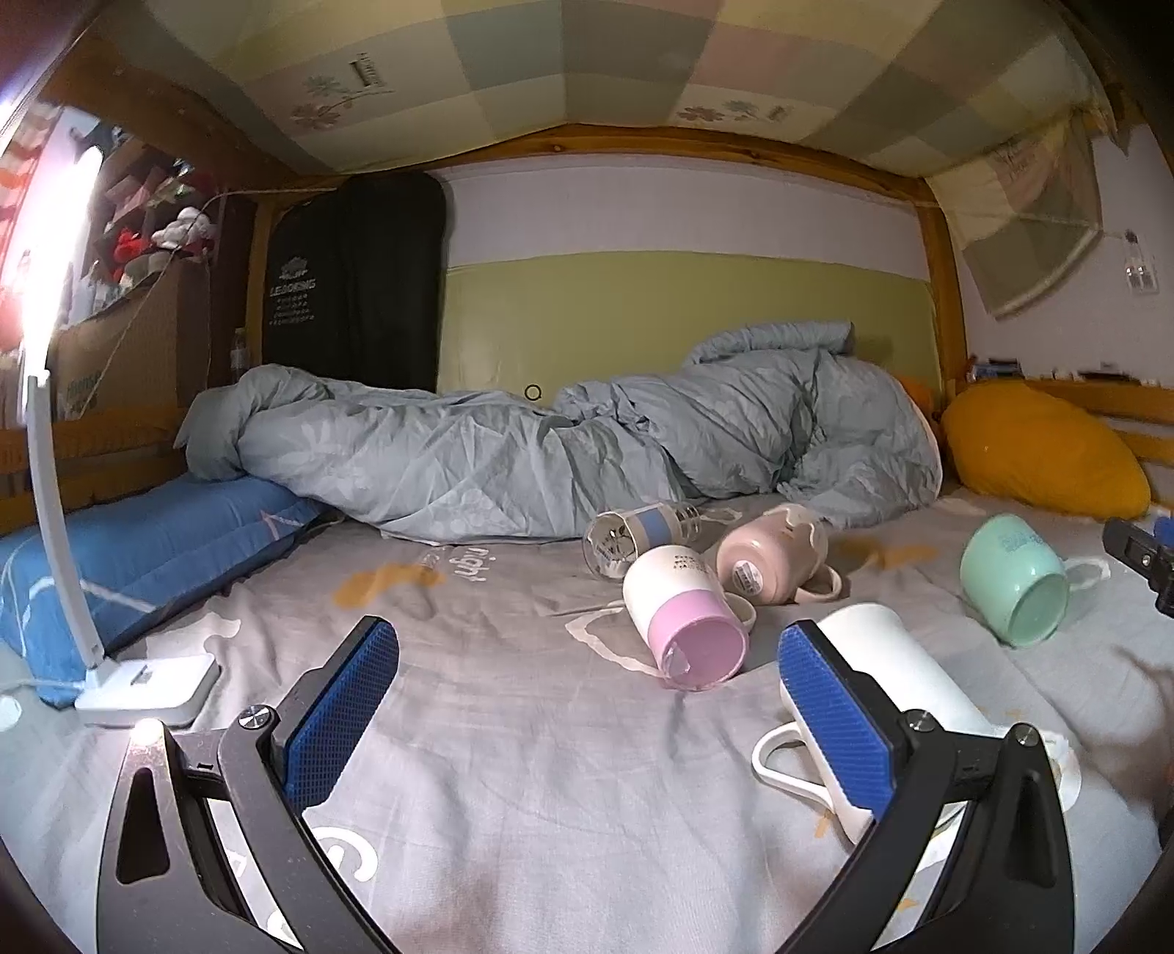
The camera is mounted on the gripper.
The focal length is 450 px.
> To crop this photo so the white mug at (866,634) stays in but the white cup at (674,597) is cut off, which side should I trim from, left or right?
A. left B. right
A. left
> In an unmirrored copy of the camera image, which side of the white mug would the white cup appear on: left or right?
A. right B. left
B. left
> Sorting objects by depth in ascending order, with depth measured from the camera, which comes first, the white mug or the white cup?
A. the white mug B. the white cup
A. the white mug
